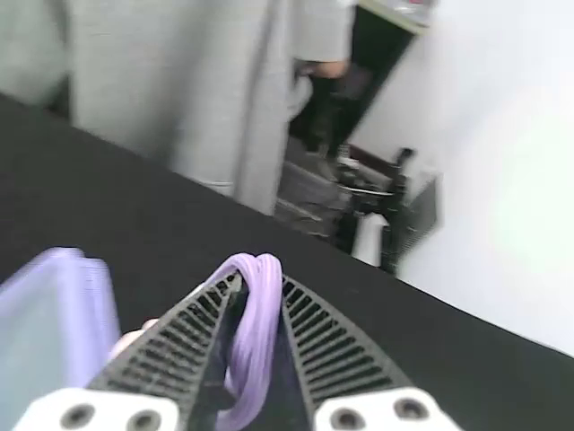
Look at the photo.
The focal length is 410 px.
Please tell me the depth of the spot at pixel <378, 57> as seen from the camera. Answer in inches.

about 55.5in

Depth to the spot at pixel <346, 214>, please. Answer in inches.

about 56.5in

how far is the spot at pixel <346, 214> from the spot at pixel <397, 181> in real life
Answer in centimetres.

about 22.8cm

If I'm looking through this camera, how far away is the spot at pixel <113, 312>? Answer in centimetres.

about 39.9cm

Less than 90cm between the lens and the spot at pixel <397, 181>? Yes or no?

no

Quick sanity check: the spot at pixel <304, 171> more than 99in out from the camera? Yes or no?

no

